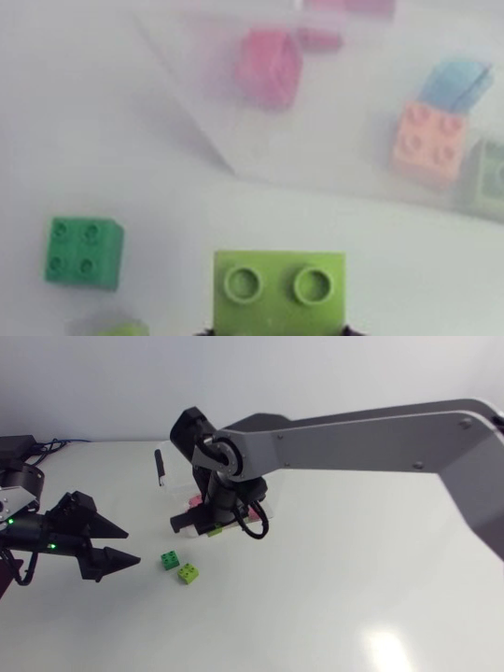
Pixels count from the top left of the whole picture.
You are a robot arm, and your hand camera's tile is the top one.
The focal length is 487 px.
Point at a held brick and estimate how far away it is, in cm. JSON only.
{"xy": [280, 313], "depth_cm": 10.6}
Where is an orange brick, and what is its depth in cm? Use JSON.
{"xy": [425, 135], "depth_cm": 14.6}
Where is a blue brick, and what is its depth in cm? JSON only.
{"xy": [456, 78], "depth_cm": 10.2}
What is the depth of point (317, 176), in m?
0.21
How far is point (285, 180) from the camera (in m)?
0.23
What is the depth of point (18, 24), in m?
0.28
